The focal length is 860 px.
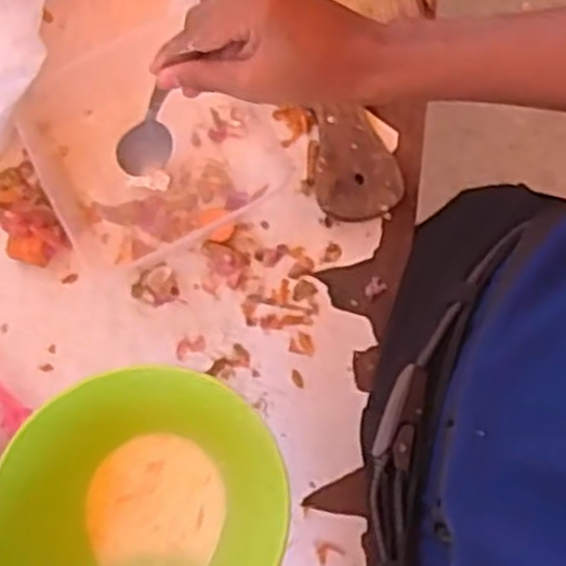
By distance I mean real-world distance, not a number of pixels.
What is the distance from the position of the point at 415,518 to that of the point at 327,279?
0.248 metres

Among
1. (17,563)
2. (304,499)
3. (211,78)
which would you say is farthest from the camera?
(304,499)

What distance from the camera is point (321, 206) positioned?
633mm

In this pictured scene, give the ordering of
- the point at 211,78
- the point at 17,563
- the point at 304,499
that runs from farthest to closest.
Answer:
the point at 304,499 > the point at 211,78 > the point at 17,563

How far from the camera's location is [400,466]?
421 millimetres

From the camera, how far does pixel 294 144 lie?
2.132 feet

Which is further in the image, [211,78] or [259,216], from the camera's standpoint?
[259,216]

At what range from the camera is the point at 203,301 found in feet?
2.066

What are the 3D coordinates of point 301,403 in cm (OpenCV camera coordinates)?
(1.3, 8.5, 61.9)

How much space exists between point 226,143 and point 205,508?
10.87 inches

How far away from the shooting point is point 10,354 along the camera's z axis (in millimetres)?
628

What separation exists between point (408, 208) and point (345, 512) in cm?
22.2

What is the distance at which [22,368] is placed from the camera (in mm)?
625

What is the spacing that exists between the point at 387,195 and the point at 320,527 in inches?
9.35

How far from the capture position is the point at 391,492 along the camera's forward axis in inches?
17.09

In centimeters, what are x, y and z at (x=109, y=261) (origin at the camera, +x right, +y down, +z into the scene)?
(-12.8, -1.6, 63.6)

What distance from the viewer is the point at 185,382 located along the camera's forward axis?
47.9cm

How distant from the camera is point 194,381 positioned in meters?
0.478

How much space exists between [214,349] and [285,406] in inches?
2.54

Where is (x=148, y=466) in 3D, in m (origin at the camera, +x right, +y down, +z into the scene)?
(-0.078, 0.106, 0.511)

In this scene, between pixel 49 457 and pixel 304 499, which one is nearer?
pixel 49 457

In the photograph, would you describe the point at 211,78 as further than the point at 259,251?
No

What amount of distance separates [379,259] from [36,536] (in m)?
0.310
